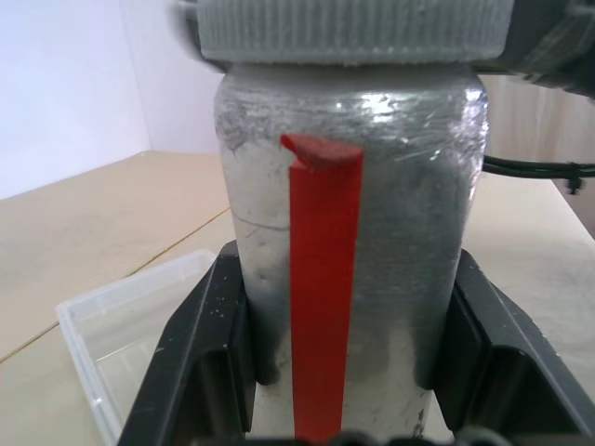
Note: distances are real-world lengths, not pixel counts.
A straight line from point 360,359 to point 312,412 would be 1.5 cm long.
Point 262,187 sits 6.0 cm from the camera.
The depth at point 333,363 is 6.4 cm.
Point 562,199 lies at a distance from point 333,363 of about 50.3 cm.
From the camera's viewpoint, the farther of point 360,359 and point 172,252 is point 172,252.
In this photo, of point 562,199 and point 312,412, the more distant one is point 562,199.
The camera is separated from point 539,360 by 5.8 cm.
